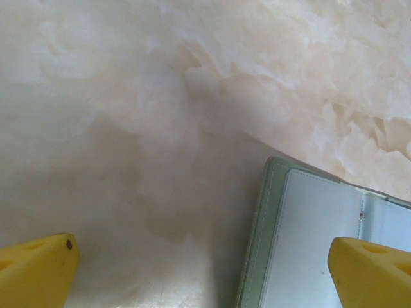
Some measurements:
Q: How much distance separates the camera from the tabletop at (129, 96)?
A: The camera is 11.0 cm from the tabletop at (129, 96).
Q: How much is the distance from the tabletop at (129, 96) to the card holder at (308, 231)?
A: Looks like 10.8 cm.
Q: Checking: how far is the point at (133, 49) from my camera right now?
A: Close to 11.2 cm.
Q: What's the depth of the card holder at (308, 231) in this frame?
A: Roughly 12.6 cm from the viewpoint.
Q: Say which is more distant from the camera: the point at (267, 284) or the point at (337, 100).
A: the point at (337, 100)
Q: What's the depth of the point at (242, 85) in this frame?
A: Looks like 13.1 cm.
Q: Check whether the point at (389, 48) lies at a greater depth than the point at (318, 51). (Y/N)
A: Y
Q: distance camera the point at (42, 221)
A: I'd say 9.6 cm.
